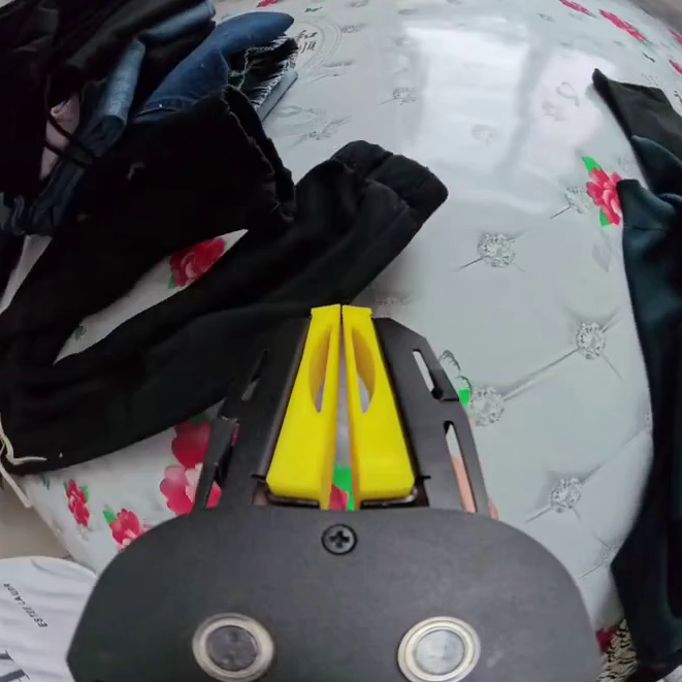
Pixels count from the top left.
- how much farther the spot at pixel x=179, y=508 is than the spot at pixel x=537, y=513: 6.6cm
- how much farther the bed at x=493, y=120 is than the spot at pixel x=508, y=511: 3.6cm
- how much farther the spot at pixel x=135, y=447 is than the spot at pixel x=562, y=450: 8.4cm
- real distance the spot at pixel x=508, y=511 to the spot at pixel x=179, y=508: 30.5cm
- straight-line distance the spot at pixel x=467, y=111 to the spot at pixel x=88, y=166: 40.7cm
